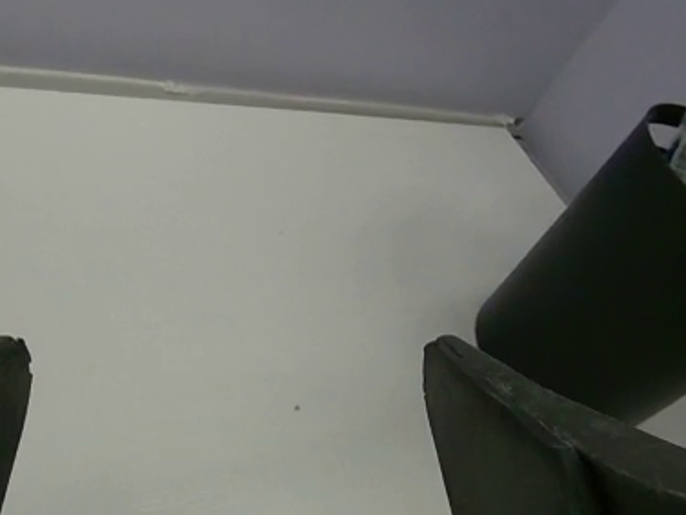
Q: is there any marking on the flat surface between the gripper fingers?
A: there's a tiny dark speck on the otherwise plain surface.
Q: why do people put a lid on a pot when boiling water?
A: to trap heat so it boils faster
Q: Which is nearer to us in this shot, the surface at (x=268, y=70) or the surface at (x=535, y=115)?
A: surface at (x=268, y=70)
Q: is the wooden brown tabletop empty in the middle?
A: the surface is white, not brown wood, but yes
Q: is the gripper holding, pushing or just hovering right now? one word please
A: hovering
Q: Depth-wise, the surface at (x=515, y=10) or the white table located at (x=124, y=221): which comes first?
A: white table located at (x=124, y=221)
